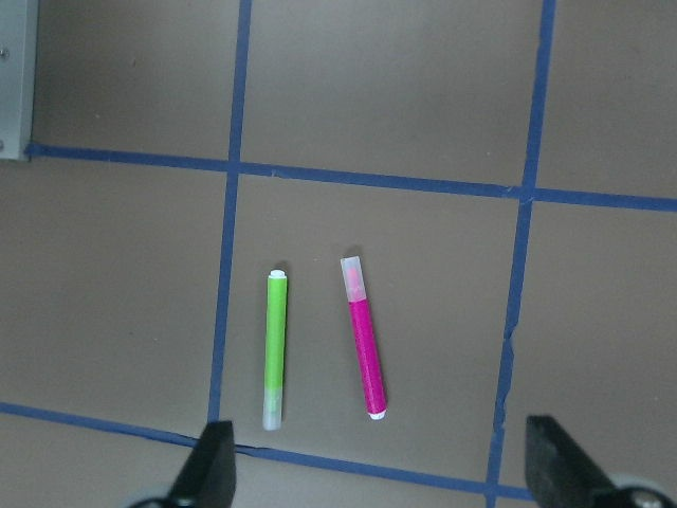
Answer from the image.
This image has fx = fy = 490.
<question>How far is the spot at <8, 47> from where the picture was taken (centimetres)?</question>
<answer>42.3cm.</answer>
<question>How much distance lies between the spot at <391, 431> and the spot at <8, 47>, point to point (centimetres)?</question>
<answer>46.5cm.</answer>
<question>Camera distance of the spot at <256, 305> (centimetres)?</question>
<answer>42.0cm.</answer>
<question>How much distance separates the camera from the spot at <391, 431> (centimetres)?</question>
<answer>41.0cm.</answer>
